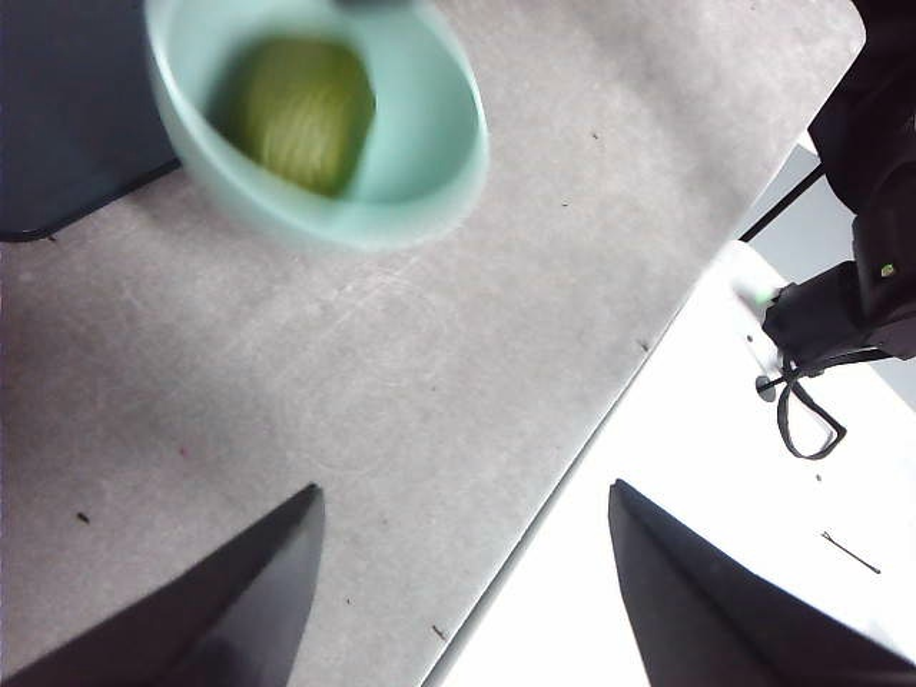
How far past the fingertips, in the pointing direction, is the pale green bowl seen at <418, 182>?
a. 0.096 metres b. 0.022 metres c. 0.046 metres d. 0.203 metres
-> d
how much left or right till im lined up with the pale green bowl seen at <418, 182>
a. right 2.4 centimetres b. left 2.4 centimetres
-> b
